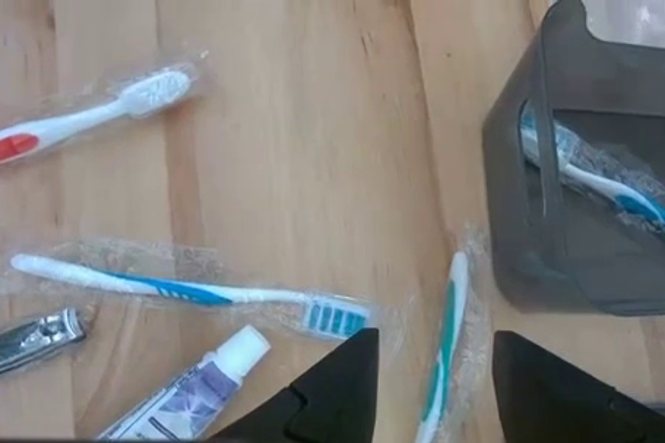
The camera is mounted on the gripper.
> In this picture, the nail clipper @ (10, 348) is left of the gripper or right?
Left
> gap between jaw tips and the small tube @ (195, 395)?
13.9 cm
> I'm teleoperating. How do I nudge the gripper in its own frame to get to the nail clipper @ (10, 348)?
Left: 17.4 cm, down: 4.6 cm, forward: 7.6 cm
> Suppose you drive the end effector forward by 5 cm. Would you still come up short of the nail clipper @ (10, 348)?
Yep
